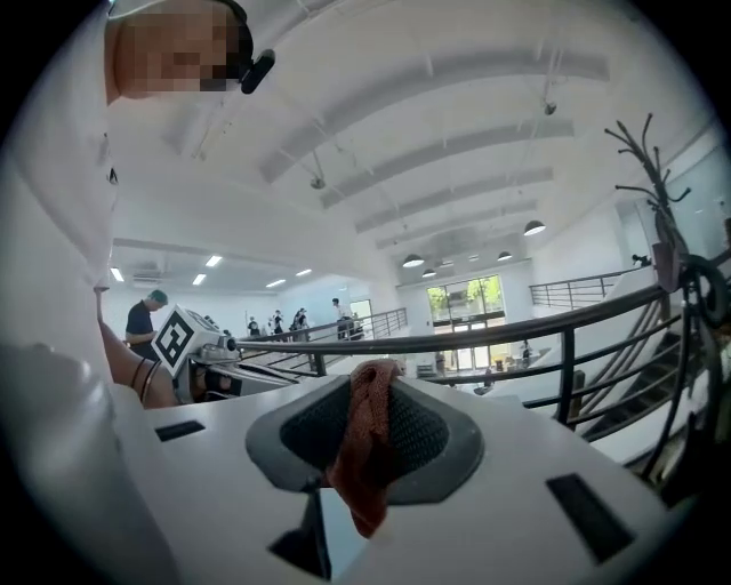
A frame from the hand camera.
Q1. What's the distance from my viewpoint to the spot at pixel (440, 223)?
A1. 5.09 m.

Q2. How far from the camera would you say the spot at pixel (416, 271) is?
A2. 6.90 m.

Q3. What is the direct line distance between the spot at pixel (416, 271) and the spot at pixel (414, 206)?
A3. 3.14 m.

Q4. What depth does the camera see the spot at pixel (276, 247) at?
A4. 2.72 m.

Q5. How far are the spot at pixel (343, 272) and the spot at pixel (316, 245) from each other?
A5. 1.04 m.

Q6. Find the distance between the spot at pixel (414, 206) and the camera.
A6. 4.21 m.

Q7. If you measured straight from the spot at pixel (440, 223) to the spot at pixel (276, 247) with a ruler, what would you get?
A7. 4.79 m.

